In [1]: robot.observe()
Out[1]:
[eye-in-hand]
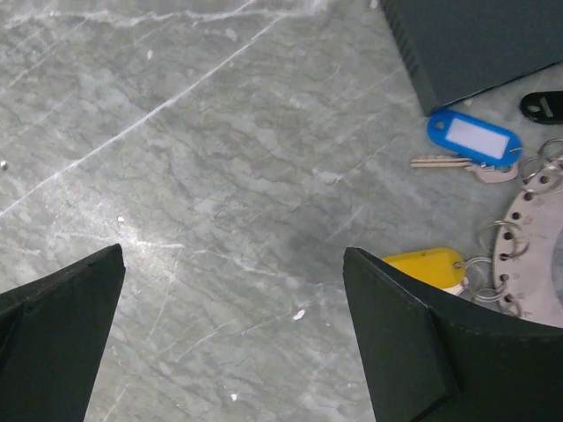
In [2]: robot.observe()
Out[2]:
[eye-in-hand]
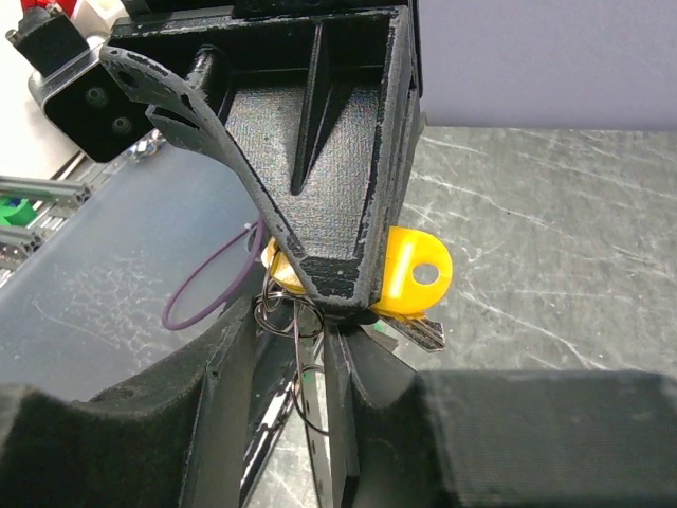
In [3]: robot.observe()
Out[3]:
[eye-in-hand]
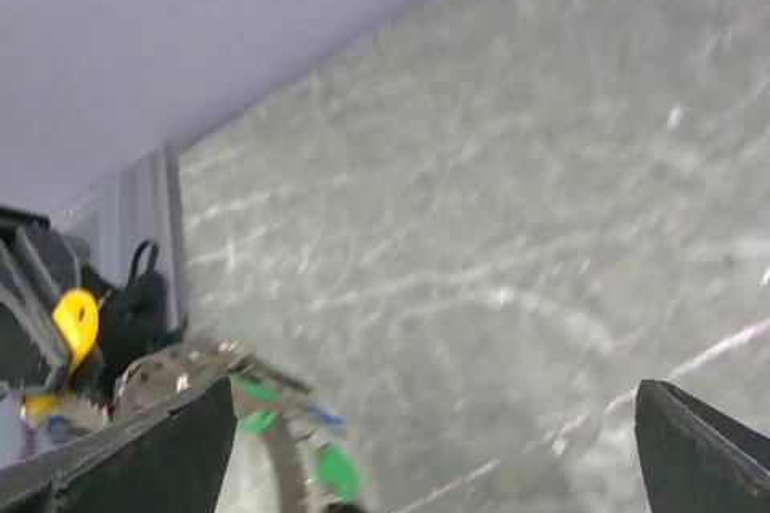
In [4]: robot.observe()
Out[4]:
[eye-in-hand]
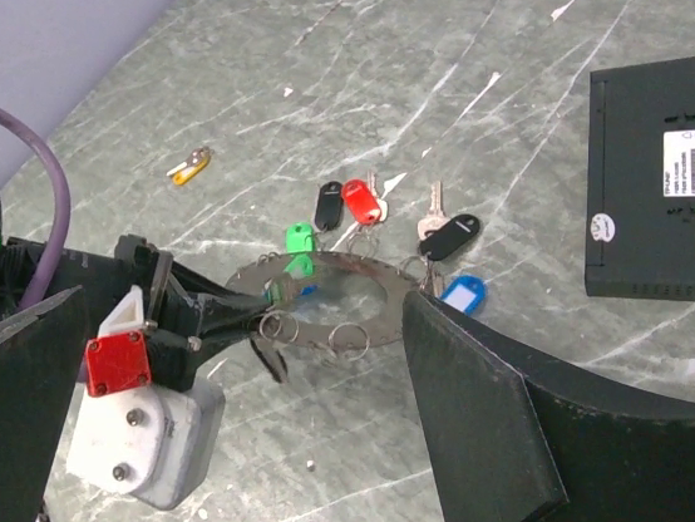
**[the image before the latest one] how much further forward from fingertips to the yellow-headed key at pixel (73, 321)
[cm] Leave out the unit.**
6.0

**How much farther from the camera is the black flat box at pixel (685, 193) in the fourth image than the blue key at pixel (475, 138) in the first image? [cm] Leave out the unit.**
11.1

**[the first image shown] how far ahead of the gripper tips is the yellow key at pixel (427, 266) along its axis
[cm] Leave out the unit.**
2.9

